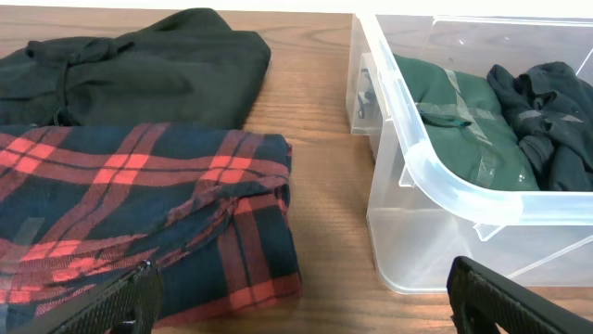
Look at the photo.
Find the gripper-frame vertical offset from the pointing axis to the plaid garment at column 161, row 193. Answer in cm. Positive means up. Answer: -3.6
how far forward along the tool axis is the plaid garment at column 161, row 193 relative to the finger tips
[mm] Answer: 108
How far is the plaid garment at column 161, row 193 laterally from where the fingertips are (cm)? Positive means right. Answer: -9.5
